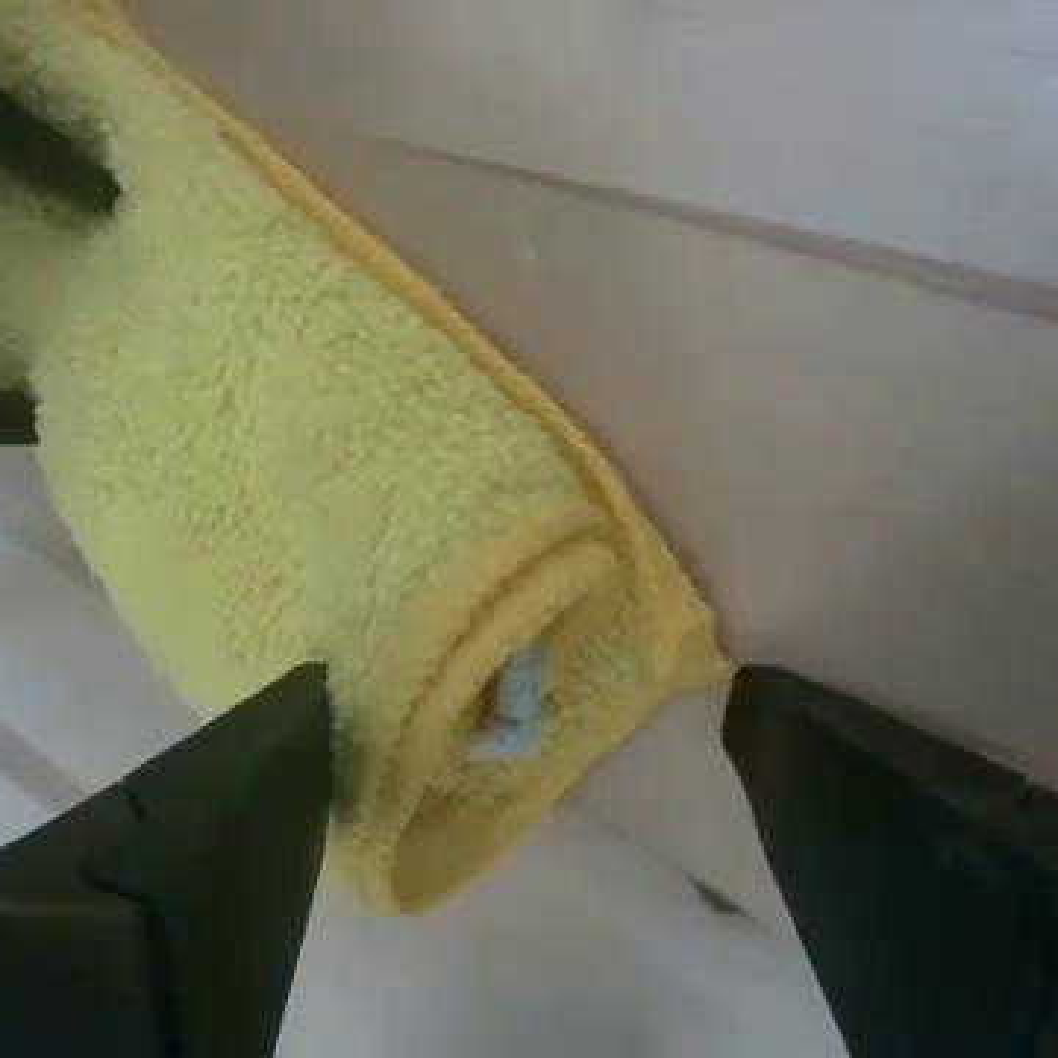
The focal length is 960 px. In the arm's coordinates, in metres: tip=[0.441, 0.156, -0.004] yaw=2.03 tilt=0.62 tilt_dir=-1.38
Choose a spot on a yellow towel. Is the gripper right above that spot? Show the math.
Yellow towel: pixel (345, 504)
Where the gripper would land: (534, 697)
Offset right in the image ~ -0.023 m
Offset up in the image ~ 0.020 m
Image right, in the arm's axes = (cos(yaw), sin(yaw)) = (cos(2.03), sin(2.03)) = (-0.443, 0.896)
Image up, in the arm's axes = (-sin(yaw), cos(yaw)) = (-0.896, -0.443)
Move = offset right * image right + offset up * image up = -0.023 * (-0.443, 0.896) + 0.020 * (-0.896, -0.443) = (-0.008, -0.029) m
New position = tip + move = (0.441, 0.156) + (-0.008, -0.029) = (0.433, 0.127) m
Distance to move = sqrt((-0.008)**2 + (-0.029)**2) = 0.030 m
Lined up (within 0.02 m)? 0.030 >= 0.02, so no
